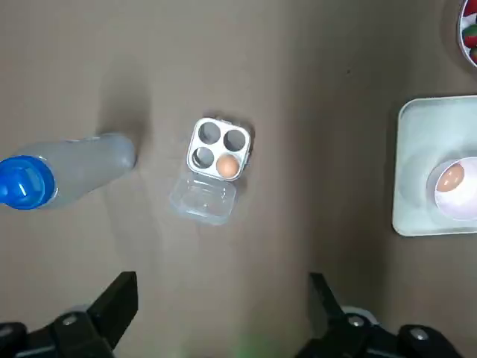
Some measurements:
As shown by the wrist cam, the gripper reaches the egg carton seen at x=216, y=138 in aim by moving up.
The remaining forward travel before the fingers are even with the egg carton seen at x=216, y=138 is 39 centimetres.
The lateral shift required before the jaws line up with the egg carton seen at x=216, y=138 is 4 centimetres left.
